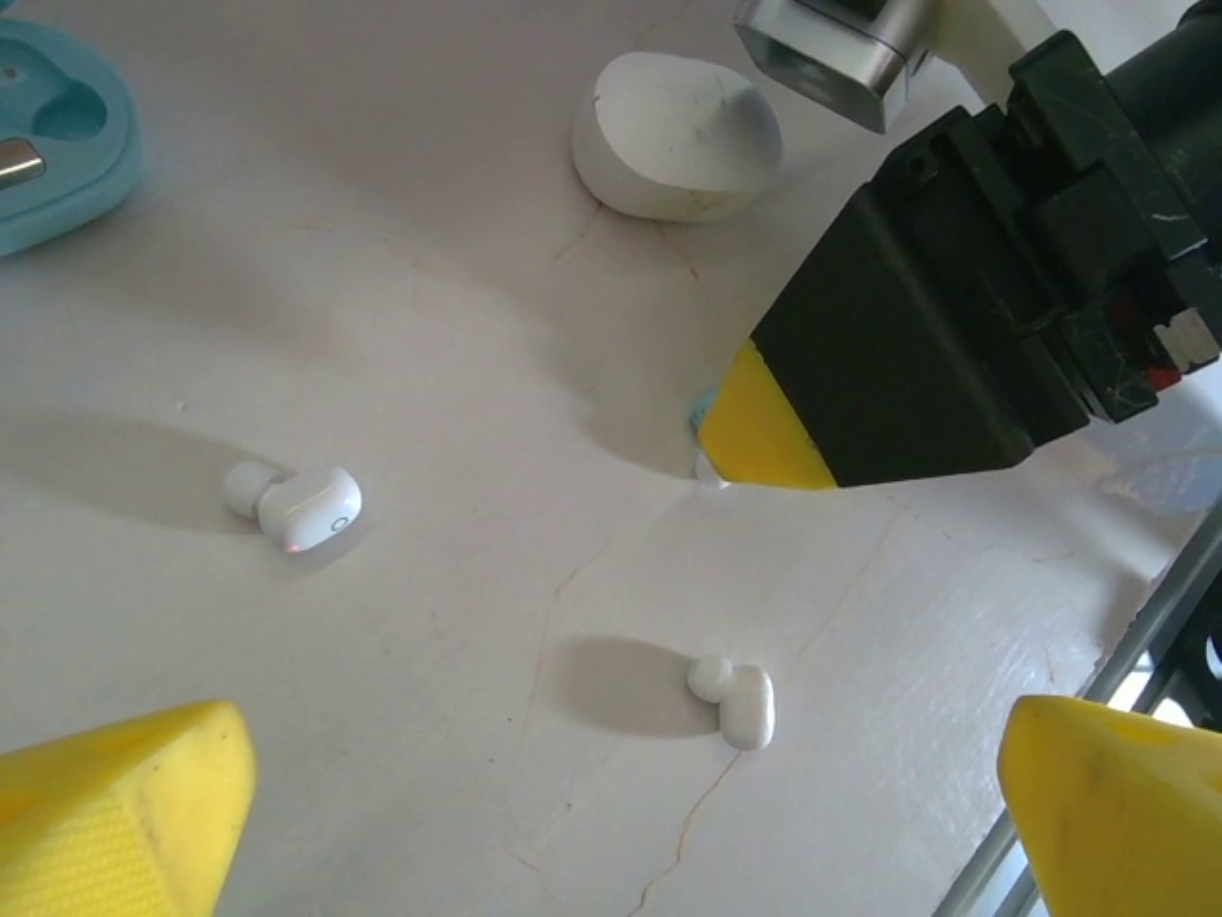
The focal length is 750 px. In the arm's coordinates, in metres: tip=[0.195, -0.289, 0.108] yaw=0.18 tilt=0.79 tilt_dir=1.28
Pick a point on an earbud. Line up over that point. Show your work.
Earbud: at (302, 507)
Spot straight below the gripper: (459, 693)
Offset right in the image ≈ -0.038 m
Offset up in the image ≈ 0.039 m
Image right, in the arm's axes = (cos(yaw), sin(yaw)) = (cos(0.18), sin(0.18)) = (0.984, 0.179)
Image up, in the arm's axes = (-sin(yaw), cos(yaw)) = (-0.179, 0.984)
Move = offset right · image right + offset up · image up = -0.038 · (0.984, 0.179) + 0.039 · (-0.179, 0.984) = (-0.044, 0.032) m
New position = tip + move = (0.195, -0.289) + (-0.044, 0.032) = (0.151, -0.257) m
Distance to move = √((-0.044)² + 0.032²) = 0.054 m
Lined up already (within 0.02 m)? 0.054 ≥ 0.02, so no
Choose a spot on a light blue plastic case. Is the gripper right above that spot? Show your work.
Light blue plastic case: at (69, 128)
Spot straight below the gripper: (459, 693)
Offset right in the image ≈ -0.089 m
Offset up in the image ≈ 0.114 m
Image right, in the arm's axes = (cos(yaw), sin(yaw)) = (cos(0.18), sin(0.18)) = (0.984, 0.179)
Image up, in the arm's axes = (-sin(yaw), cos(yaw)) = (-0.179, 0.984)
Move = offset right · image right + offset up · image up = -0.089 · (0.984, 0.179) + 0.114 · (-0.179, 0.984) = (-0.108, 0.096) m
New position = tip + move = (0.195, -0.289) + (-0.108, 0.096) = (0.087, -0.193) m
Distance to move = √((-0.108)² + 0.096²) = 0.144 m
Lined up (within 0.02 m)? 0.144 ≥ 0.02, so no
